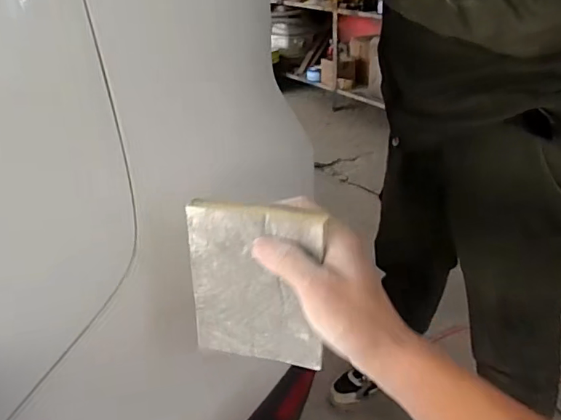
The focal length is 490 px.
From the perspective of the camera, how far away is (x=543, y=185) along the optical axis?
2.012 feet

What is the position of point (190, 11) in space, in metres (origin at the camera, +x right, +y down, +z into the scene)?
(-0.092, -0.202, 0.509)

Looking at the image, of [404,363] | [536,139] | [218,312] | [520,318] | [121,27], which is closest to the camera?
[404,363]

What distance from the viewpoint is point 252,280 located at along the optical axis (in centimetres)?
34.9

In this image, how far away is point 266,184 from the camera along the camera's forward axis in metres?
0.61

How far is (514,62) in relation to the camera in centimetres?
57.5

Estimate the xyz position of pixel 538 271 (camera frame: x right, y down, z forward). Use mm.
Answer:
(374, 89, 693)

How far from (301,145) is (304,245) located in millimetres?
306

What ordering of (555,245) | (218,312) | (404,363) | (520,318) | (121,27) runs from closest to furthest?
(404,363) < (218,312) < (121,27) < (555,245) < (520,318)

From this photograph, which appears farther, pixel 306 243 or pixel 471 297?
pixel 471 297

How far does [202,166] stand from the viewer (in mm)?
573

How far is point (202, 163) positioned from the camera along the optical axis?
572 millimetres

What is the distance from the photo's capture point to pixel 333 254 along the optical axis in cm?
32.2

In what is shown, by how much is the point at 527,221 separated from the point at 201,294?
19.19 inches

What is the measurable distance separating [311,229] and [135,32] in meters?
0.30

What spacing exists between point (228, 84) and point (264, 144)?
8.1 centimetres

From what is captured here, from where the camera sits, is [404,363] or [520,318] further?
[520,318]

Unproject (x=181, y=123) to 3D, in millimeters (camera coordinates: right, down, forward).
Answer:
(-108, -94, 548)

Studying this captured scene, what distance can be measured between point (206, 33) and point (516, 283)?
0.55 meters

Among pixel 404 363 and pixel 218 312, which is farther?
pixel 218 312

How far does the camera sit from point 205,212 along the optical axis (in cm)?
33.7

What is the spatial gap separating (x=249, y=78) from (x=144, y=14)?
0.13 meters

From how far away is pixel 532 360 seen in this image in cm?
79.4
